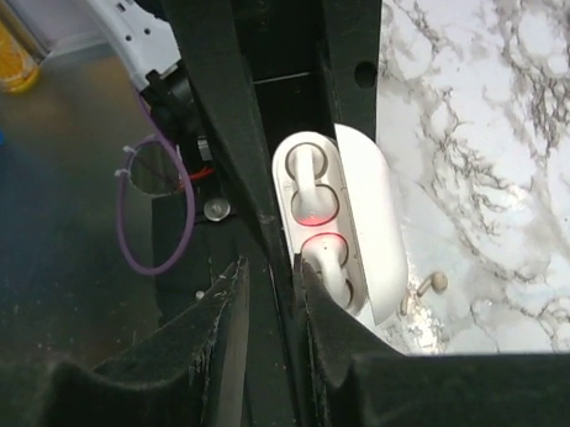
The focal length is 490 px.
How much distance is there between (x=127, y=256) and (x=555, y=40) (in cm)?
57.5

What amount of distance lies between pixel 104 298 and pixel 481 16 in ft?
1.918

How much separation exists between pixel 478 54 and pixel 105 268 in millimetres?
517

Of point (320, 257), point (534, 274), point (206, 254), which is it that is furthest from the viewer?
point (206, 254)

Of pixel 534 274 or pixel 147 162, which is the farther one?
pixel 147 162

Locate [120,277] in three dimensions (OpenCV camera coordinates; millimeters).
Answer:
(-181, 70, 534)

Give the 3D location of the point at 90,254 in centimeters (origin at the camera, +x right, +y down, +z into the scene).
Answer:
(-22.1, 4.7, 55.4)

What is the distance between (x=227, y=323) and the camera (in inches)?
4.46

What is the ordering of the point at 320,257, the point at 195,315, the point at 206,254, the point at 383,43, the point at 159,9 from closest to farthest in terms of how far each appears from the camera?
the point at 195,315, the point at 320,257, the point at 159,9, the point at 206,254, the point at 383,43

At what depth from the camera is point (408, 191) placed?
0.526m

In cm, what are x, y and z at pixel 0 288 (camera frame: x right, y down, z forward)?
(-32.5, 8.5, 55.4)

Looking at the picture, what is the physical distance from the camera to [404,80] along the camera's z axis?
1.971 feet

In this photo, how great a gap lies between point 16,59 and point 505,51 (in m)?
0.656

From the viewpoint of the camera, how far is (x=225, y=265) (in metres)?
0.515

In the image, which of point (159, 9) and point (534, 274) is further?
point (534, 274)

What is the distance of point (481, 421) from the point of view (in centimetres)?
3.1

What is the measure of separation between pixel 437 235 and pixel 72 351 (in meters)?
0.396

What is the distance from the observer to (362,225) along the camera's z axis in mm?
148

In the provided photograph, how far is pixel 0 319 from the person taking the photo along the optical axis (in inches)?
21.04

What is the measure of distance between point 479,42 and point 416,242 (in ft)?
0.968

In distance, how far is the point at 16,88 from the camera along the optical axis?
0.695 metres

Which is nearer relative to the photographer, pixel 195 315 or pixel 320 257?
pixel 195 315

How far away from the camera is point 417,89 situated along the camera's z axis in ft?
1.938
